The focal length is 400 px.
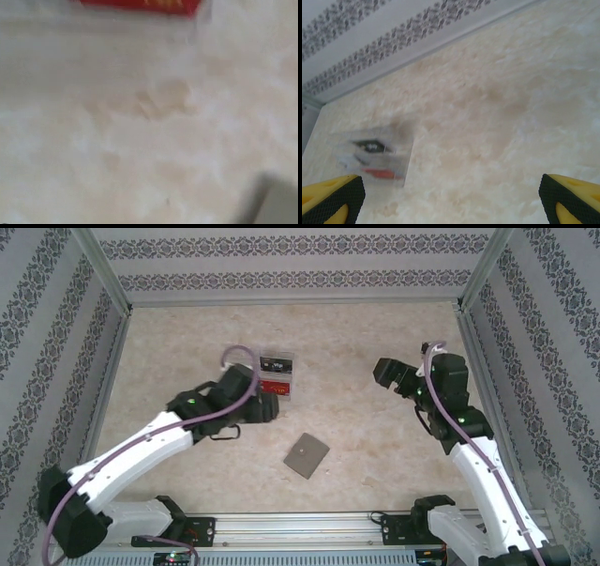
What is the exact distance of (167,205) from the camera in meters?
0.271

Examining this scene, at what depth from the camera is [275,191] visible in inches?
11.06

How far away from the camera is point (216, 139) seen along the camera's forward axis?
11.23 inches

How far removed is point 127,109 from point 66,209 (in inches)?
3.03

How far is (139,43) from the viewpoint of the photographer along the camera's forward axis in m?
0.283

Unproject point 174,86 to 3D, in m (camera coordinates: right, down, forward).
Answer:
(0.019, -0.018, 0.284)

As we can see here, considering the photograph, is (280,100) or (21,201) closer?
(21,201)

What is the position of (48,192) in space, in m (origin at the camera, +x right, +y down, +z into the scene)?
(-0.064, 0.051, 0.256)

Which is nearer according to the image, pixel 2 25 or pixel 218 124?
pixel 2 25

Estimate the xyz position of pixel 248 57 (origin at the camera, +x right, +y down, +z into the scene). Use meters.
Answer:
(0.077, -0.042, 0.300)

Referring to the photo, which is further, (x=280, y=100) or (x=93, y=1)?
(x=280, y=100)

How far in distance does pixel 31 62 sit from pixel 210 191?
151 millimetres

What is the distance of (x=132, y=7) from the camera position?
0.909 feet

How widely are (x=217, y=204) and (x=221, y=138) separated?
0.154 feet

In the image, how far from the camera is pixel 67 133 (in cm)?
26.4

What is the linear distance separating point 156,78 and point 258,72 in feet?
0.267

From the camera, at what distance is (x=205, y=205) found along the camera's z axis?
0.906 feet

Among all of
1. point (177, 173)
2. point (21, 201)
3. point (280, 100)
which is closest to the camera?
point (21, 201)

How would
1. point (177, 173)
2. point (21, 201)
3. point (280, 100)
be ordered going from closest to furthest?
1. point (21, 201)
2. point (177, 173)
3. point (280, 100)

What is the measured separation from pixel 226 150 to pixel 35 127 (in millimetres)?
134

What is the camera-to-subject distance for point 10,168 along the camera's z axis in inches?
9.99

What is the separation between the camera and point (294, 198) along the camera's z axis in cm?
28.5

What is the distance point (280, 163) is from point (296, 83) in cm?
6.5
